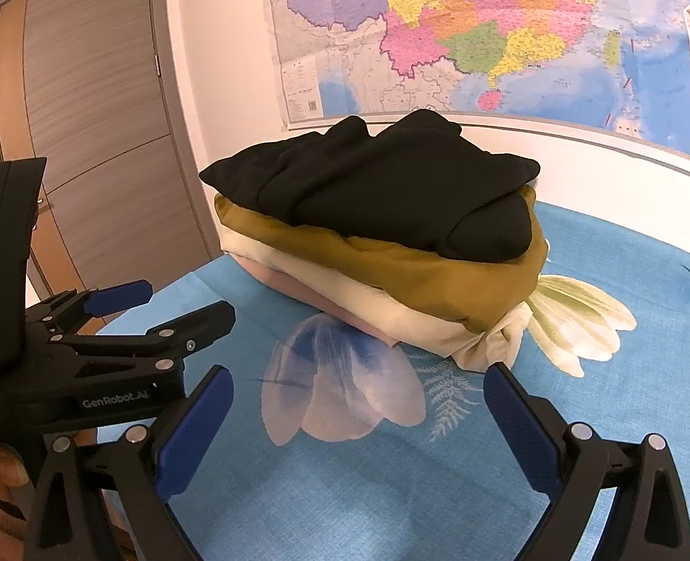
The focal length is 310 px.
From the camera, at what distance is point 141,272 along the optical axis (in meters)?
1.148

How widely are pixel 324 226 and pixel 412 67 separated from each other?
0.316 metres

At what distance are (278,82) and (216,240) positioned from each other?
901 millimetres

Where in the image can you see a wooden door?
(97, 129)

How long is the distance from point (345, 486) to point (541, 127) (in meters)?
0.417

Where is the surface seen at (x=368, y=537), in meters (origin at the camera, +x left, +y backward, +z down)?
(-0.011, -0.129, 0.142)

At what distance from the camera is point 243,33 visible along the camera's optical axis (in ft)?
2.037

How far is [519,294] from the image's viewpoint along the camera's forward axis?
0.199 m

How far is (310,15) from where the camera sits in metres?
0.445

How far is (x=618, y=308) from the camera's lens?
21.9cm

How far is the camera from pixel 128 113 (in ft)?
3.008

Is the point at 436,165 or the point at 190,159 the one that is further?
the point at 190,159

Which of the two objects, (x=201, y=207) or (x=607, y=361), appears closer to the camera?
(x=607, y=361)

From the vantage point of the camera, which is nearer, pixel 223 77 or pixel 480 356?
pixel 480 356

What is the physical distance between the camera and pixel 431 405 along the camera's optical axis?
7.81 inches

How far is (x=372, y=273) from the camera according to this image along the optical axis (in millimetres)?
230

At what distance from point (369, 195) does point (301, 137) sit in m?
0.318

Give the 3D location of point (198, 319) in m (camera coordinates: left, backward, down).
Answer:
(0.070, -0.137, 0.019)
